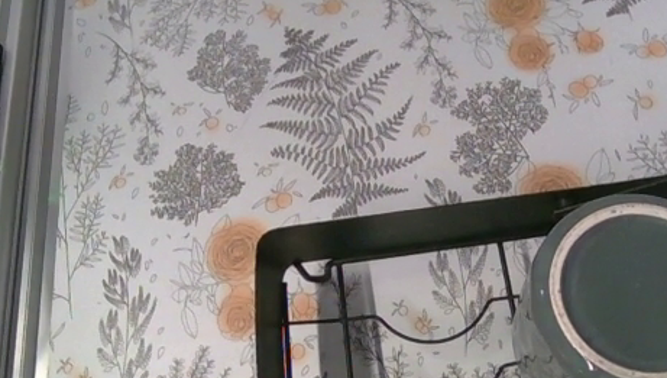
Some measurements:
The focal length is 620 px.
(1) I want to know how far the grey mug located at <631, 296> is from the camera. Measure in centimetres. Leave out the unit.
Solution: 22.4
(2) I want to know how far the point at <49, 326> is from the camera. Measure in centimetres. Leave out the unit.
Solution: 39.4
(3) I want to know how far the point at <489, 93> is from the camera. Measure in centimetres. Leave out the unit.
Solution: 40.4
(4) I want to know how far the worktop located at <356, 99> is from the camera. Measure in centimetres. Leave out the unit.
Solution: 42.2
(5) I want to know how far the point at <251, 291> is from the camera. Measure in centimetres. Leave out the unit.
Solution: 37.7
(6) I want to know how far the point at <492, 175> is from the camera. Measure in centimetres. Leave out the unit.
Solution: 38.1
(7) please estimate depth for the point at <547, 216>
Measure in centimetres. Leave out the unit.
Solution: 30.4
